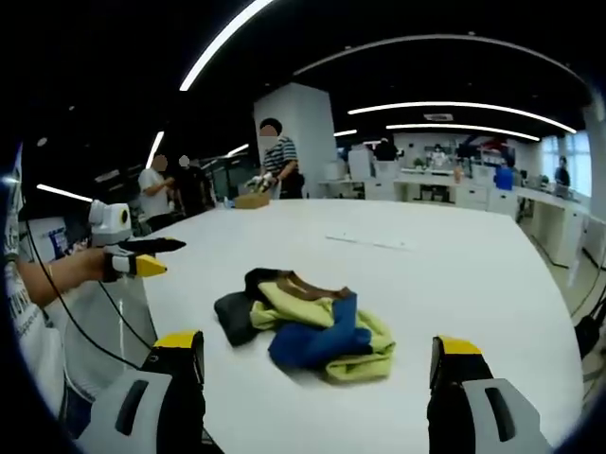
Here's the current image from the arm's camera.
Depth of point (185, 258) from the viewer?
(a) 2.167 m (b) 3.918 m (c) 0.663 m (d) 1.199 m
(c)
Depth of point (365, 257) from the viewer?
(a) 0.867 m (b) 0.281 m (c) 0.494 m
(c)
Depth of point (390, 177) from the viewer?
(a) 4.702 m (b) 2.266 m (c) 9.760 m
(b)
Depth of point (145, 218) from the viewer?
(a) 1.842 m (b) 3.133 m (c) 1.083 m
(a)
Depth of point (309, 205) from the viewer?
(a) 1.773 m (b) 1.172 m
(b)
